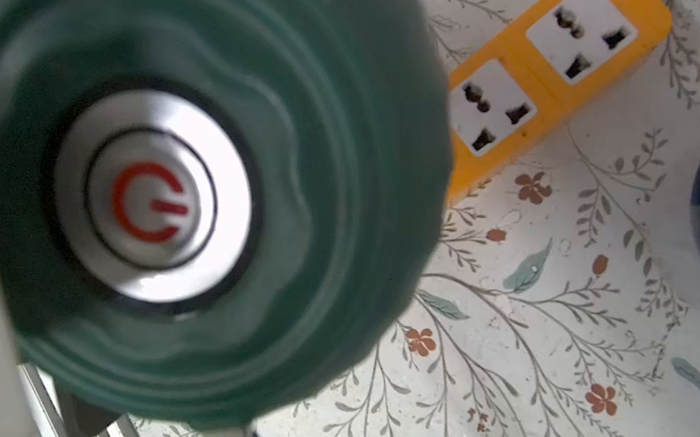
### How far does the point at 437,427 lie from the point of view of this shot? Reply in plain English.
27.1 centimetres, roughly.

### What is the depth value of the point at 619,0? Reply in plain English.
26.0 centimetres from the camera.

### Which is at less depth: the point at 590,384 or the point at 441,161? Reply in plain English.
The point at 441,161 is nearer the lens.

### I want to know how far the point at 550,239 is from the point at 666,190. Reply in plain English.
About 5.5 centimetres.

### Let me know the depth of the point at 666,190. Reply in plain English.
Close to 27.5 centimetres.

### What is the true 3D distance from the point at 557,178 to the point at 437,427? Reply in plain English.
The distance is about 14.0 centimetres.

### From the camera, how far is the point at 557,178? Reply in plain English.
Looks like 28.2 centimetres.

